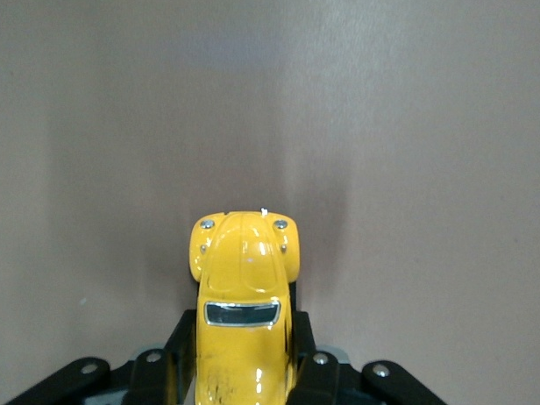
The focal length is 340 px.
> Does the gap between the lens and the spot at (448,383) exceed 10cm?
Yes
> Where in the image can you see the car?
(243,296)
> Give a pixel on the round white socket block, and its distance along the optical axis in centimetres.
No round white socket block visible
> Estimate depth: the spot at (124,263).
16.0cm
